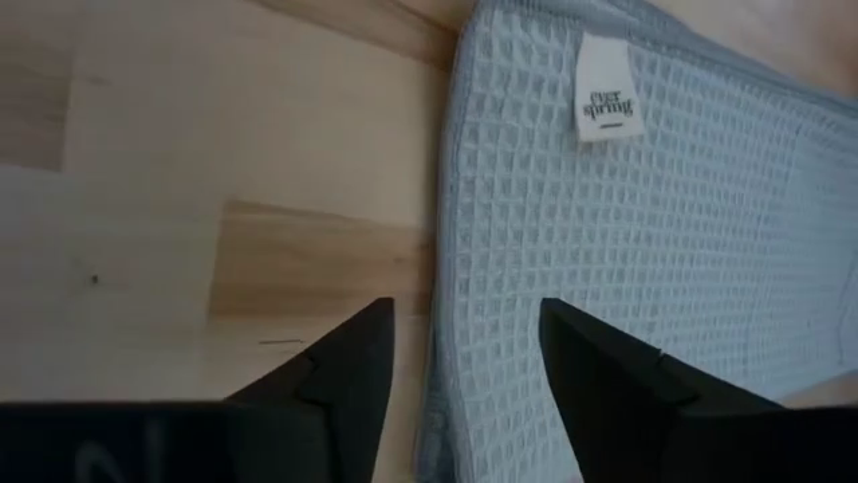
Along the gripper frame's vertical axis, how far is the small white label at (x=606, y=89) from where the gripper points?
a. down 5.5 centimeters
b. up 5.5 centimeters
b
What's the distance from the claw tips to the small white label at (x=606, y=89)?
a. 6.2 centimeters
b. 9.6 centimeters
b
